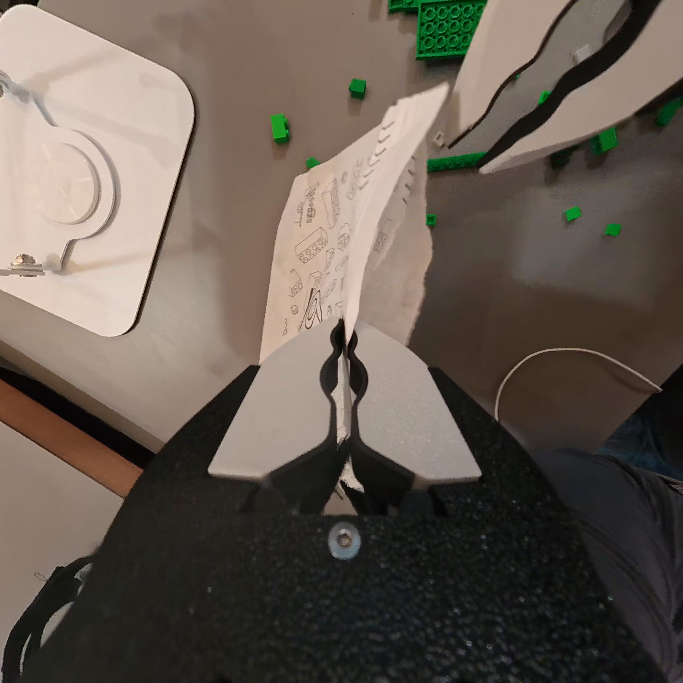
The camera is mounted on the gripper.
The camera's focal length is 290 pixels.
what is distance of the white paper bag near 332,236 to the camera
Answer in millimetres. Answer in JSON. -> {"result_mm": 169}
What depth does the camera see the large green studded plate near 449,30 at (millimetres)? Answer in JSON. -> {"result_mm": 193}
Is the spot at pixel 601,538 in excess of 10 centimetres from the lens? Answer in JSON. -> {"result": true}
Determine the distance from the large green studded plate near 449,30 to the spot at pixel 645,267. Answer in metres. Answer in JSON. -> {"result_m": 0.224}
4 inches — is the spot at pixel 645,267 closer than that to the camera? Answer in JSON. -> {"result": false}
